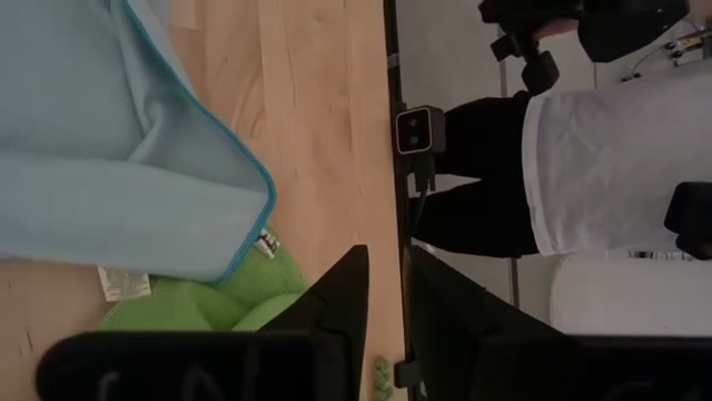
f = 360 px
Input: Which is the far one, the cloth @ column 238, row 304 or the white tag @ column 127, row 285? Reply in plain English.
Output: Out of the cloth @ column 238, row 304 and the white tag @ column 127, row 285, the one further from the camera is the cloth.
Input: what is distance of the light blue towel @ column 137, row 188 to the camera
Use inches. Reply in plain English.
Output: The estimated depth of the light blue towel @ column 137, row 188 from the camera is 9.4 in.
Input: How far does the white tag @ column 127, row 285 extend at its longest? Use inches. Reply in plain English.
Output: Tip to tip, the white tag @ column 127, row 285 measures about 1.1 in.
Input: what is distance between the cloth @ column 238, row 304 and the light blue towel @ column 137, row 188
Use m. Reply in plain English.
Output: The Euclidean distance from the cloth @ column 238, row 304 to the light blue towel @ column 137, row 188 measures 0.108 m.
